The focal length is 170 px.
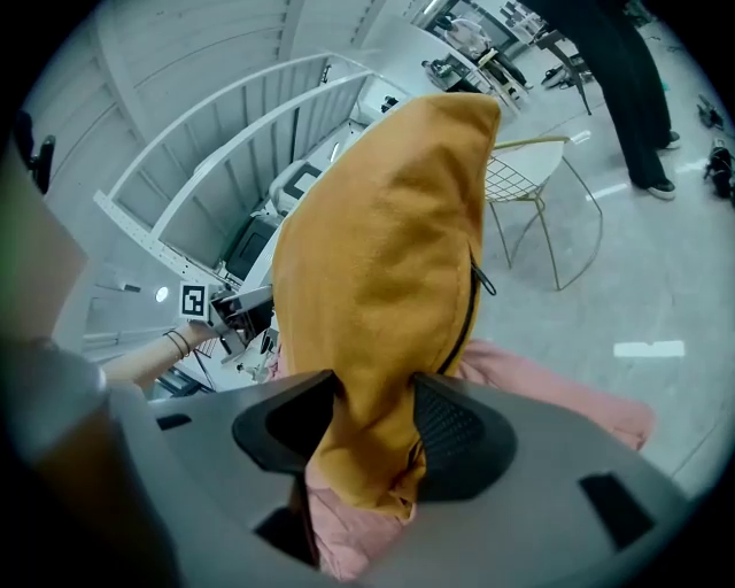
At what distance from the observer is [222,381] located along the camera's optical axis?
376.8 cm

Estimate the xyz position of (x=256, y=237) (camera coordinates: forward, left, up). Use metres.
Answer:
(0.601, 0.466, 0.214)

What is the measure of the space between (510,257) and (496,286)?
0.634ft

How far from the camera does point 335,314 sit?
95 mm

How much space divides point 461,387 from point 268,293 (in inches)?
12.39

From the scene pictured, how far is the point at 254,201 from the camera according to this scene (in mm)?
906

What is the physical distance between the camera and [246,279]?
450 millimetres

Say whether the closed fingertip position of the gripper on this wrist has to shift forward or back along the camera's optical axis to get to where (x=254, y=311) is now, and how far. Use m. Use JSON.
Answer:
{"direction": "forward", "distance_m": 0.196}

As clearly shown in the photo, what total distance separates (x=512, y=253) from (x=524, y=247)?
7.4 centimetres

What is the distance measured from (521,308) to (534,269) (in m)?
0.22

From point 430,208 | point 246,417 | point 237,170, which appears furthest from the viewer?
point 237,170

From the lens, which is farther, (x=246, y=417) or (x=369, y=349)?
(x=369, y=349)

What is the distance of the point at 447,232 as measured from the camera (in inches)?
3.14

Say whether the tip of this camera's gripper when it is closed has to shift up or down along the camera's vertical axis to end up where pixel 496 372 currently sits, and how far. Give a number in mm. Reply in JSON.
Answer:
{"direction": "down", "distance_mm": 56}

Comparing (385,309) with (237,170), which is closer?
(385,309)

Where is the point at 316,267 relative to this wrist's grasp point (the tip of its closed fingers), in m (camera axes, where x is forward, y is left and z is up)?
(0.014, 0.034, 0.070)

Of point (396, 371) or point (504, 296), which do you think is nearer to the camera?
point (396, 371)

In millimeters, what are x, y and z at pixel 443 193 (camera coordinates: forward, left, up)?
(75, -34, 48)

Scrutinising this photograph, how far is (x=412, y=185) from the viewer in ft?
0.25

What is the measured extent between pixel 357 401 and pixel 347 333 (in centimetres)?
4.1

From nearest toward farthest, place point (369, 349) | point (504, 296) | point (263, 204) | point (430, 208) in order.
point (430, 208) → point (369, 349) → point (504, 296) → point (263, 204)

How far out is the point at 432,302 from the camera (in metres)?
0.08

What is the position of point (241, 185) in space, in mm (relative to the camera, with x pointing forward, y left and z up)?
(688, 680, 544)

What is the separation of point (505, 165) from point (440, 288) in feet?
1.56

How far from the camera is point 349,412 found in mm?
93

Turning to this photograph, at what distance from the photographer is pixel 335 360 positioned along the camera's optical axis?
97 millimetres

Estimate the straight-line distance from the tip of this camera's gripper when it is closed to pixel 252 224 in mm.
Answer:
756
